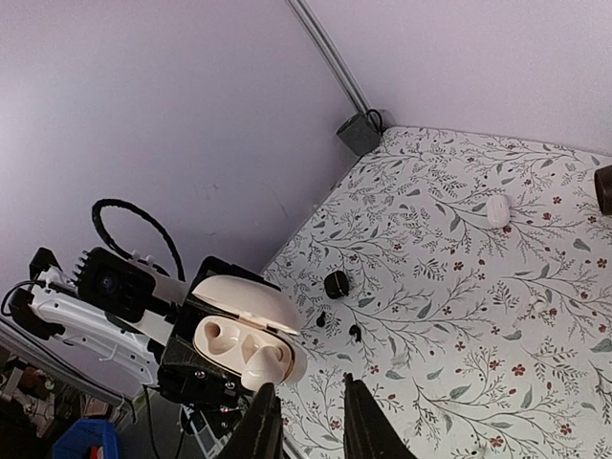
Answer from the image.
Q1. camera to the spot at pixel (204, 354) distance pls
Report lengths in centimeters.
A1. 13.8

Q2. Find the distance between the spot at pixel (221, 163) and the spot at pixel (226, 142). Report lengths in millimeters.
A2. 48

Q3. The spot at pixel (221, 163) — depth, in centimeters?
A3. 70.4

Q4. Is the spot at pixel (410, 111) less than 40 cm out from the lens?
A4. No.

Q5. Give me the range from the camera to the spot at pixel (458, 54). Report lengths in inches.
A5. 20.4

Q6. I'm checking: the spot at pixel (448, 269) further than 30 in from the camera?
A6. No.

